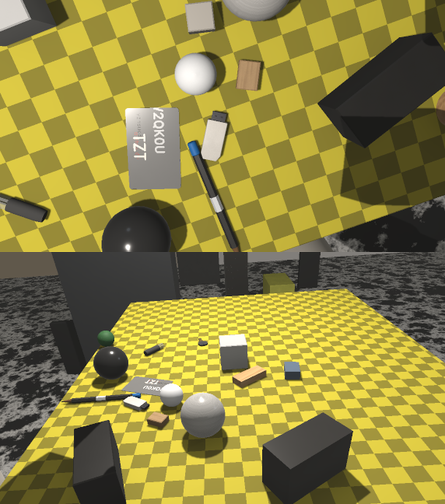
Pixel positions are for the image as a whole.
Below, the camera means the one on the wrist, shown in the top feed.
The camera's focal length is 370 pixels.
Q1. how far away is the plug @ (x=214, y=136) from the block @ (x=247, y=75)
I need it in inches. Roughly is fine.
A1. 3

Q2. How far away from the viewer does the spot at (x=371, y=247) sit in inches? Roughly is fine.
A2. 45

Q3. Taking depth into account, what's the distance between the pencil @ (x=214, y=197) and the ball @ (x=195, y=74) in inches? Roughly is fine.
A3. 5

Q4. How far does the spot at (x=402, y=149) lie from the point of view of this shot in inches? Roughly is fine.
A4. 15

